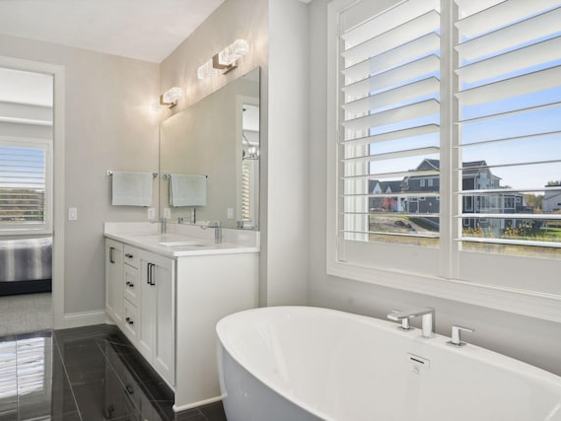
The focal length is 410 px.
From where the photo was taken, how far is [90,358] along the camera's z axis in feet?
9.80

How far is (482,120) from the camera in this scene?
66.2 inches

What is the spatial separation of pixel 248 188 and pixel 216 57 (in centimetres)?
103

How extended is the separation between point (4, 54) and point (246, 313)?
3.17 meters

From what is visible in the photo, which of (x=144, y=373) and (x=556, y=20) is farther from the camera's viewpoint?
(x=144, y=373)

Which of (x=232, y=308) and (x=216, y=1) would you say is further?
(x=216, y=1)

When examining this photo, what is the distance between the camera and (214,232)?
308 centimetres

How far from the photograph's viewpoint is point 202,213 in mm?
3295

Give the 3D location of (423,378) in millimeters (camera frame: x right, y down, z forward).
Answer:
(578, 679, 1681)

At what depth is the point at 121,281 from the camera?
10.9 feet

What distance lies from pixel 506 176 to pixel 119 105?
347cm

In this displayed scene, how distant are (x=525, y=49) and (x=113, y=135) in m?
3.46

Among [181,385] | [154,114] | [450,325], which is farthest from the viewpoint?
[154,114]

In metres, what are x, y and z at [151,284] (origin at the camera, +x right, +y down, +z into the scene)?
(-0.83, 0.48, 2.61)

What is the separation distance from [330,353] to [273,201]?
947 mm

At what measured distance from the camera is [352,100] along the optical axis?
246 cm

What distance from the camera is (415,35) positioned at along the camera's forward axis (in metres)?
2.03

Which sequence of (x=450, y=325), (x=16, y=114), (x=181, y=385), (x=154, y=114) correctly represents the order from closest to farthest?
(x=450, y=325) → (x=181, y=385) → (x=154, y=114) → (x=16, y=114)

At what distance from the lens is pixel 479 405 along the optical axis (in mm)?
1485

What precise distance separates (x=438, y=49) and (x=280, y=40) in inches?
40.3

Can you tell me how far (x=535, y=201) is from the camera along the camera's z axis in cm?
159

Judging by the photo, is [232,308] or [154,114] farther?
[154,114]

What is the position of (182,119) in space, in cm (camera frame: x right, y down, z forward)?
(-88, -81, 365)
